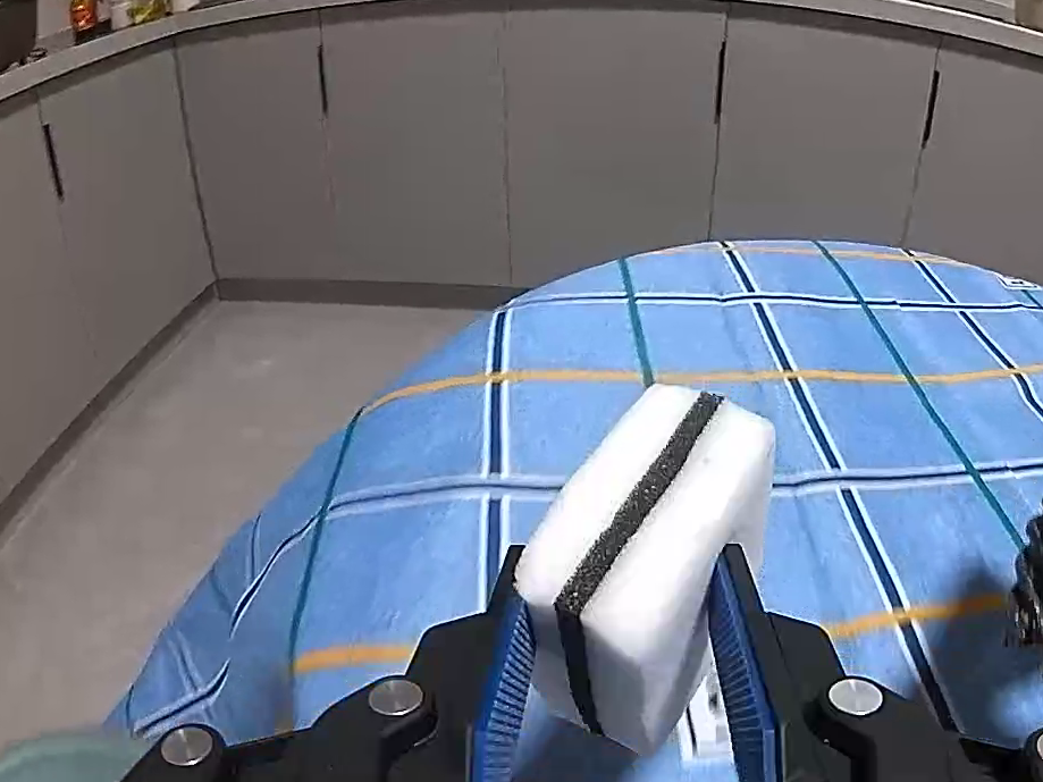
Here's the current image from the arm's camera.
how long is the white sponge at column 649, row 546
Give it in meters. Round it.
0.07m
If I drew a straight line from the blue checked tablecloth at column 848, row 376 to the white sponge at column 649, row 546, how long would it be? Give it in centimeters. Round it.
30cm
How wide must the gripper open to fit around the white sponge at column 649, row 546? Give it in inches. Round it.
1in
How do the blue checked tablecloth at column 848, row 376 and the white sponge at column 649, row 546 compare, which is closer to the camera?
the white sponge
